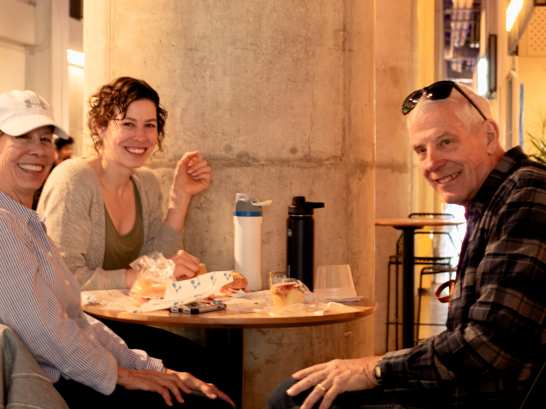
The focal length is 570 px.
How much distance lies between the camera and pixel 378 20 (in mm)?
5102

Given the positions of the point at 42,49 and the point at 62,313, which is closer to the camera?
the point at 62,313

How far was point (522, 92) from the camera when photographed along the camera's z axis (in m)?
10.1

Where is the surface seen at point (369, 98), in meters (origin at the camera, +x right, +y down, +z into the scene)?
(0.50, -0.54, 2.95)

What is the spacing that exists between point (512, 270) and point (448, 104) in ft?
1.65

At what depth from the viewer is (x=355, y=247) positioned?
2.90 m

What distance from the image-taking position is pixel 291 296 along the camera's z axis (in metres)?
2.03

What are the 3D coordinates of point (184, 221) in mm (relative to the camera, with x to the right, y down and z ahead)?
(-429, 84, 2792)

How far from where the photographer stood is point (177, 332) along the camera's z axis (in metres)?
2.77

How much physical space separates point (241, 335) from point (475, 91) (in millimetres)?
1199

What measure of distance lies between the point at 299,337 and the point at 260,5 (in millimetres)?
1593

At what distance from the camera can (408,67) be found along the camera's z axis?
17.6ft

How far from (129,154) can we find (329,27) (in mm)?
1127

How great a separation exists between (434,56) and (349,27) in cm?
885

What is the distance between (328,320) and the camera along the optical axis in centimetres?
186

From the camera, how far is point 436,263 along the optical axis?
15.7 ft

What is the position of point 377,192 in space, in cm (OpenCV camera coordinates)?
(95, -11, 526)

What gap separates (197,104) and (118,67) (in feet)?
1.54

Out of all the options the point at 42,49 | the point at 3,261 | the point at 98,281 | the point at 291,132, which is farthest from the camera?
the point at 42,49

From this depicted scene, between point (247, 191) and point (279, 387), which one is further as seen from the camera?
point (247, 191)

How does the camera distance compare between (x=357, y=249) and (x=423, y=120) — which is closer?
(x=423, y=120)

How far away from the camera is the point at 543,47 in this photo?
8.85 metres

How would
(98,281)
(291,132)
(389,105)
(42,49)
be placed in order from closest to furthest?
(98,281) < (291,132) < (389,105) < (42,49)
